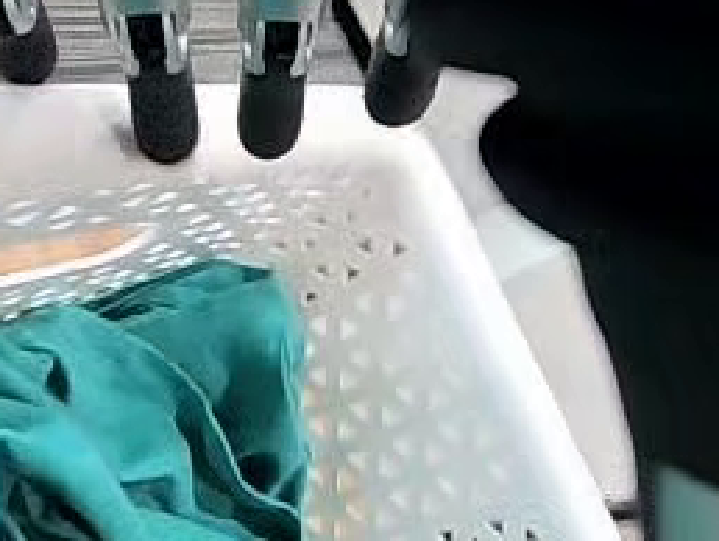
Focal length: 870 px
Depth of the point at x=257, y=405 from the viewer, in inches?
~11.7 inches
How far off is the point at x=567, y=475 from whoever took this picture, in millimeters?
~271 millimeters
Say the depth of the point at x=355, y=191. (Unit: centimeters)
~26.9 centimeters
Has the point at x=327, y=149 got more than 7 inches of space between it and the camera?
yes
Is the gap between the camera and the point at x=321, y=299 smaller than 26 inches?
yes
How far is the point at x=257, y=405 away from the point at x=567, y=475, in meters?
~0.099 meters
